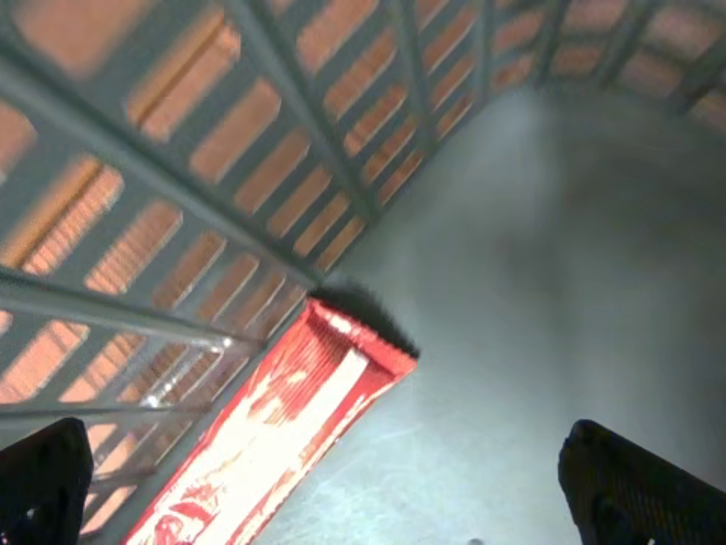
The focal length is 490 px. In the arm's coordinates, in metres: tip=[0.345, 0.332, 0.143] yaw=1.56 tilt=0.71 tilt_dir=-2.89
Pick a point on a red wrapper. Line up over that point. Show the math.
Red wrapper: at (331, 365)
Going straight down, the gripper lands at: (381, 414)
Error right in the image ≈ -0.019 m
Error up in the image ≈ 0.020 m
Image right, in the arm's axes = (cos(yaw), sin(yaw)) = (cos(1.56), sin(1.56)) = (0.011, 1.000)
Image up, in the arm's axes = (-sin(yaw), cos(yaw)) = (-1.000, 0.011)
Move = error right × image right + error up × image up = -0.019 × (0.011, 1.000) + 0.020 × (-1.000, 0.011) = (-0.020, -0.019) m
New position = tip + move = (0.345, 0.332) + (-0.020, -0.019) = (0.325, 0.313) m
Length of the move = √((-0.020)² + (-0.019)²) = 0.028 m
Lined up already (within 0.02 m)? 0.028 ≥ 0.02, so no
